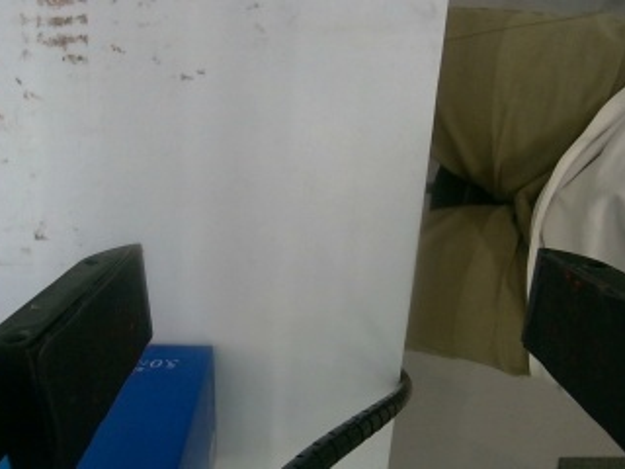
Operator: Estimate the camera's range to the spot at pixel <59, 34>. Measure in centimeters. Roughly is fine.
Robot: about 25 cm
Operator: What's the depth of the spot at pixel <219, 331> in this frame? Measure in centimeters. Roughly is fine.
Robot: about 29 cm
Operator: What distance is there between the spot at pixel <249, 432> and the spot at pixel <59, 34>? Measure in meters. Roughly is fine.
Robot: about 0.30 m
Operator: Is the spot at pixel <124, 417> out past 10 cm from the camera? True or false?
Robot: true
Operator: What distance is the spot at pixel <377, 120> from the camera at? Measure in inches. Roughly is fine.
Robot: about 11 in
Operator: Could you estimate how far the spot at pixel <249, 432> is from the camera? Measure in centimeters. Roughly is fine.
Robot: about 31 cm
